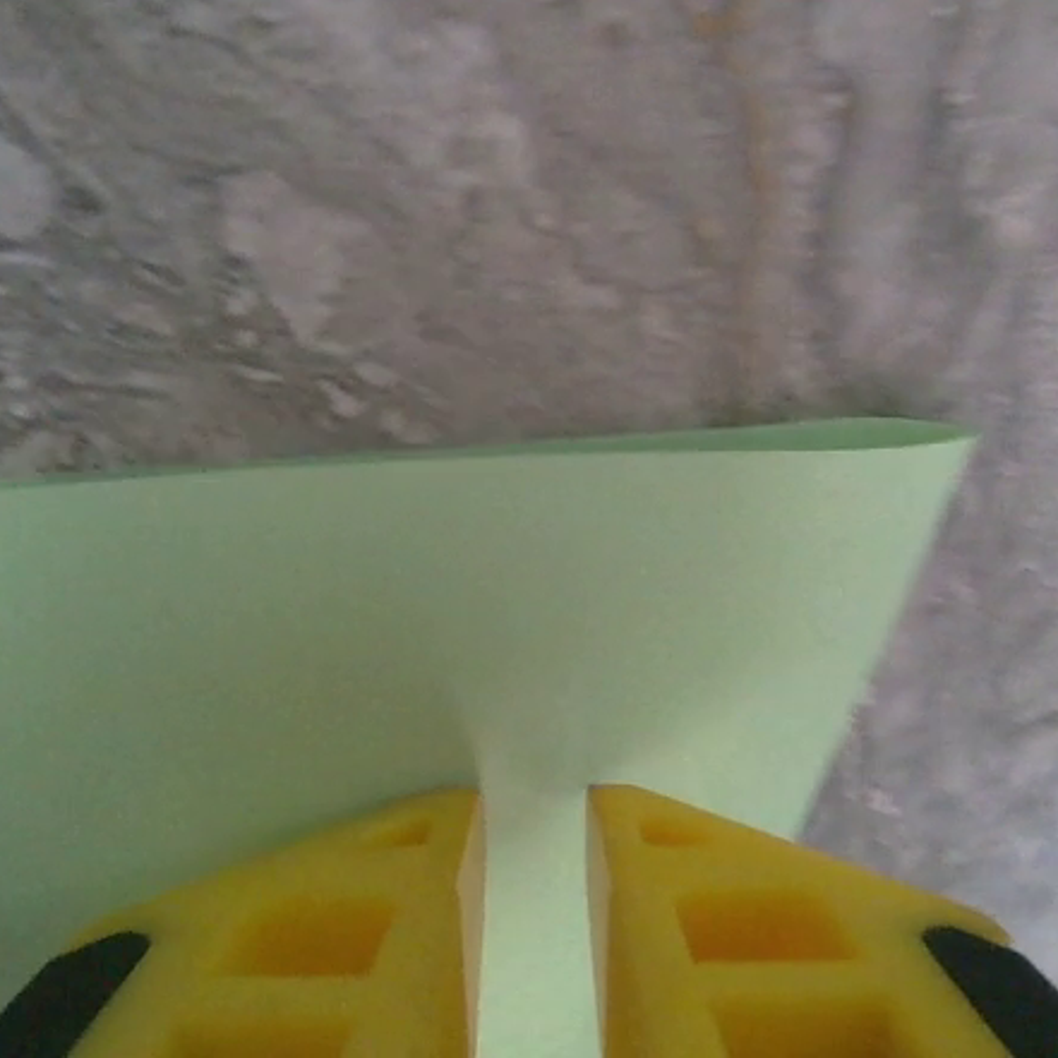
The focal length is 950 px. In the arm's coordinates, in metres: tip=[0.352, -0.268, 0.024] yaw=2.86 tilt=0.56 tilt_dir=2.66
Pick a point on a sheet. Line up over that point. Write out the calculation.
Sheet: pixel (411, 629)
Going straight down, the gripper lands at: (510, 809)
Error right in the image ≈ -0.008 m
Error up in the image ≈ 0.027 m
Image right, in the arm's axes = (cos(yaw), sin(yaw)) = (cos(2.86), sin(2.86)) = (-0.961, 0.278)
Image up, in the arm's axes = (-sin(yaw), cos(yaw)) = (-0.278, -0.961)
Move = error right * image right + error up * image up = -0.008 * (-0.961, 0.278) + 0.027 * (-0.278, -0.961) = (0.000, -0.028) m
Target = tip + move = (0.352, -0.268) + (0.000, -0.028) = (0.352, -0.296) m
Distance to move = sqrt(0.000^2 + (-0.028)^2) = 0.028 m
Already lined up (within 0.02 m)? 0.028 >= 0.02, so no
